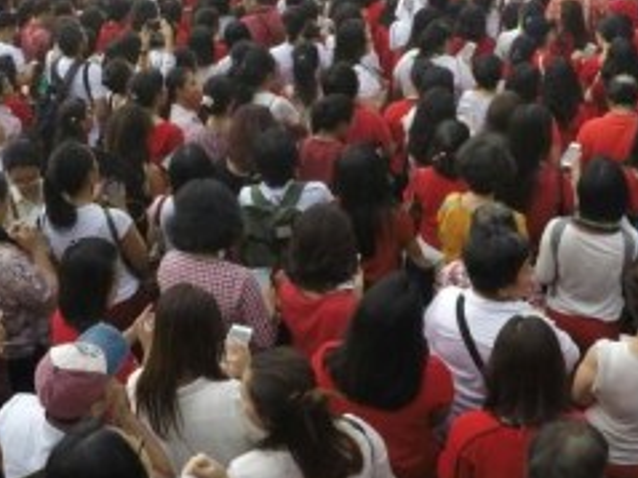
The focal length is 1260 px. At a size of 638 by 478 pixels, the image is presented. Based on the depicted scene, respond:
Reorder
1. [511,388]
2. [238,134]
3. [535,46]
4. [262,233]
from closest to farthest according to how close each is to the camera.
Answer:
[511,388] → [262,233] → [238,134] → [535,46]

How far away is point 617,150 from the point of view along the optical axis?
5.90 metres

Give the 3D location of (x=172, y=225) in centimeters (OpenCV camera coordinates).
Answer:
(-51, -5, 442)

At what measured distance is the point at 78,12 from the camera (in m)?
10.5

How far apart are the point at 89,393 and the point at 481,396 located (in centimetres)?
136

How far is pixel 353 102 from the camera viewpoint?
608 centimetres

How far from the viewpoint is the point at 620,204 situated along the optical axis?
442cm

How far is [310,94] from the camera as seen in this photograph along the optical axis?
7.31 meters

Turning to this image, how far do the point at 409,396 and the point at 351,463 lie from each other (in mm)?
480

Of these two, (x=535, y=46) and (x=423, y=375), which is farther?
(x=535, y=46)

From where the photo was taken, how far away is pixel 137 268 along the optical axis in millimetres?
5130

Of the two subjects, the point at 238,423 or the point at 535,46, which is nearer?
the point at 238,423

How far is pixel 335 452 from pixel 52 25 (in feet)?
22.9

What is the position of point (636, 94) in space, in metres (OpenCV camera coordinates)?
(1.56, -0.71, 6.11)

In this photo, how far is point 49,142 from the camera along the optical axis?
739 cm

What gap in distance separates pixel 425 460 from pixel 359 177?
4.74 ft

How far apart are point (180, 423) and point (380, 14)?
6.97 m

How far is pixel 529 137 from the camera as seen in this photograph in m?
5.33

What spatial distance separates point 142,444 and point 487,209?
1.70 metres

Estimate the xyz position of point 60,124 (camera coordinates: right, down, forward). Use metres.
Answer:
(-1.34, -0.59, 6.62)

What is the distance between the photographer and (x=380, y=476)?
3.39 metres

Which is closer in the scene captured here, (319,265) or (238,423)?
(238,423)

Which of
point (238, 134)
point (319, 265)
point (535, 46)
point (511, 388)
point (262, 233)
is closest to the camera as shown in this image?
point (511, 388)
